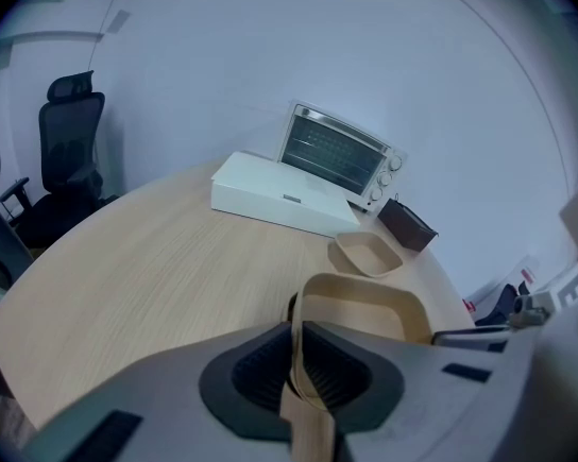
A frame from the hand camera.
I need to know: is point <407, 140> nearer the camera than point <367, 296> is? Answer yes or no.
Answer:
no
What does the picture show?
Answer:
A gripper holds the edge of a beige container above a light wooden table, with a toaster oven and a white box further back.
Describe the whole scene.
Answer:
A wide-angle view shows a light wooden table with a toaster oven, a white box, a small dark box and a beige container on it. In the foreground, a gripper with dark fingers holds another beige container by its edge. A black office chair stands on the left, and the walls are pale.
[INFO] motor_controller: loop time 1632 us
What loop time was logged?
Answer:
The logged loop time was 1632 us.
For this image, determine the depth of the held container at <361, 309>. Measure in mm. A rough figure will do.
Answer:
154 millimetres
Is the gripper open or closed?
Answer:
Closed on a container's edge
